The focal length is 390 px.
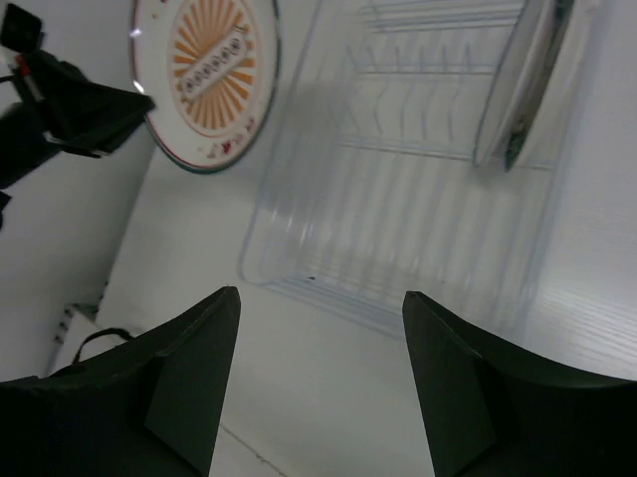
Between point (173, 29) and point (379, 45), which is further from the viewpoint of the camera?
point (379, 45)

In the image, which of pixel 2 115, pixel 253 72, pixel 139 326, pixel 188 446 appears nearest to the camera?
pixel 188 446

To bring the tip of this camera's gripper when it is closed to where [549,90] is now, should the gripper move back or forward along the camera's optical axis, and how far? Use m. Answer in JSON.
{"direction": "forward", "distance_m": 0.139}

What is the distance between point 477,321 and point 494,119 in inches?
8.37

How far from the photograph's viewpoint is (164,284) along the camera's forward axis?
26.68 inches

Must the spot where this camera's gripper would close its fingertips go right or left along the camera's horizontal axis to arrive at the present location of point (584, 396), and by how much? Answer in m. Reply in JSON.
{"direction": "right", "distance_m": 0.034}

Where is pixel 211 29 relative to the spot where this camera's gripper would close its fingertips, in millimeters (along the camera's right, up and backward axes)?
(-105, 224, -217)

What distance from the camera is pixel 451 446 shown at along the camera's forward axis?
96mm

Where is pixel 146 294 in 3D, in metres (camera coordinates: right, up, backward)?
(-0.320, -0.092, -0.697)

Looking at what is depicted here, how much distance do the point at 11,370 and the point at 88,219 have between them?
34.2 centimetres

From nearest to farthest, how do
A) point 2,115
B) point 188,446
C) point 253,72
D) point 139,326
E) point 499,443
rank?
point 499,443 < point 188,446 < point 253,72 < point 2,115 < point 139,326

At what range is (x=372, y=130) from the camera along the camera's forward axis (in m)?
0.534

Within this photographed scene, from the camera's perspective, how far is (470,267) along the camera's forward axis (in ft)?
1.439

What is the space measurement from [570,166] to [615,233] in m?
0.081

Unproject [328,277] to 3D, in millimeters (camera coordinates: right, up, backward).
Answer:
(4, -46, -524)

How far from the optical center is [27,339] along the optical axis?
0.794 metres

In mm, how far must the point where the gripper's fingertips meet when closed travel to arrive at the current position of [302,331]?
393

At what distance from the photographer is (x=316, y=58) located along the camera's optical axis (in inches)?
23.88

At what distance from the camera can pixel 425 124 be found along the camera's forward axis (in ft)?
1.630

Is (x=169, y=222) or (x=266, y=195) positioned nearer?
(x=266, y=195)

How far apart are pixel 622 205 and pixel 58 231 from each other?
35.99 inches

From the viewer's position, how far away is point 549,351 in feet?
1.267

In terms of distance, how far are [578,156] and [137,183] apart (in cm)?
83.0

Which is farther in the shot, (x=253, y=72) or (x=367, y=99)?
(x=367, y=99)

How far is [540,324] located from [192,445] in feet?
1.279

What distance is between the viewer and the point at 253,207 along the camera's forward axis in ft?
2.000

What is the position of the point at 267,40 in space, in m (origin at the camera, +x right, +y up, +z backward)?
(-0.049, 0.171, -0.327)
